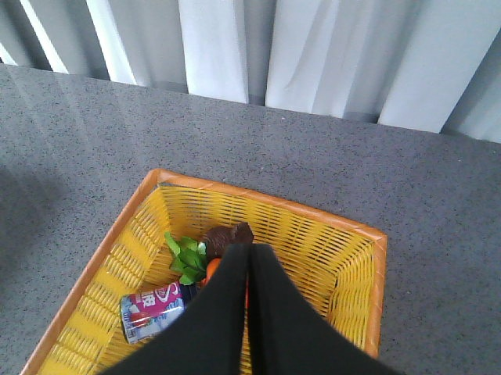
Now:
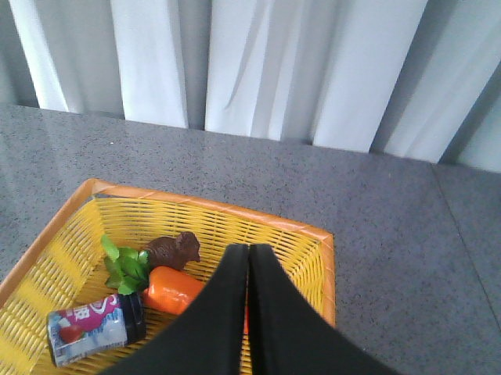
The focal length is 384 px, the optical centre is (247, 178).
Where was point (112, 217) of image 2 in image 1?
[175, 204]
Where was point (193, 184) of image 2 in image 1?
[251, 166]
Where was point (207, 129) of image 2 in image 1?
[267, 104]
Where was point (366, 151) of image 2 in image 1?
[437, 132]
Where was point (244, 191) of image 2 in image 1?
[301, 174]
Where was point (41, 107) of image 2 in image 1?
[112, 80]
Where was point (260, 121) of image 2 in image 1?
[322, 99]
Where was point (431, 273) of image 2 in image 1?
[491, 274]
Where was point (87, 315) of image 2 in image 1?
[153, 302]
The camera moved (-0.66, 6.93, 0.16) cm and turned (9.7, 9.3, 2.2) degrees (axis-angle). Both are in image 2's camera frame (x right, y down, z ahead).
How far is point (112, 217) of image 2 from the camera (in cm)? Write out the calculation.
Match in image 1: (175, 204)
Lens distortion: small
With the camera's turn undone = (175, 204) rotated by (-9.7, -9.3, -2.2) degrees = (107, 278)
Shift in y = 278 − 217 = 61 px
Pixels from centre = 278 − 178 = 100 px
Depth = (focal length × move down − pixels from centre × move ahead) ÷ shift = (384 × 6.93 − 100 × 0.16) ÷ 61 = (2661.12 − 16) ÷ 61 = 2645.12 ÷ 61 = 43.4 cm
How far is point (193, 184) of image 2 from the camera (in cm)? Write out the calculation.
Match in image 1: (251, 166)
Lens distortion: small
With the camera's turn undone = (251, 166) rotated by (-9.7, -9.3, -2.2) degrees = (189, 233)
Shift in y = 233 − 184 = 49 px
Pixels from centre = 233 − 178 = 55 px
Depth = (focal length × move down − pixels from centre × move ahead) ÷ shift = (384 × 6.93 − 55 × 0.16) ÷ 49 = (2661.12 − 8.8) ÷ 49 = 2652.32 ÷ 49 = 54.1 cm
